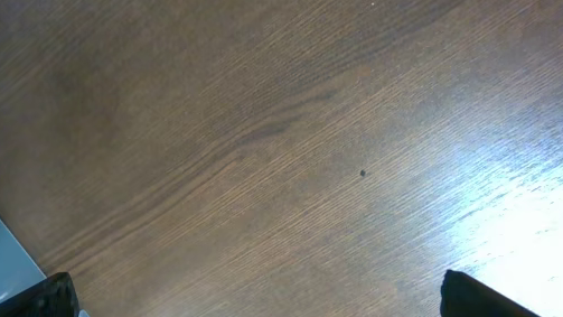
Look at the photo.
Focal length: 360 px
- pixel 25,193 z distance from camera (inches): 13.2
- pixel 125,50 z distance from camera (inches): 12.5
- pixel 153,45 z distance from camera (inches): 12.5
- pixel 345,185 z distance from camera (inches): 12.9
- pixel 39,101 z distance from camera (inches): 12.8
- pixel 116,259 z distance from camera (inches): 13.4
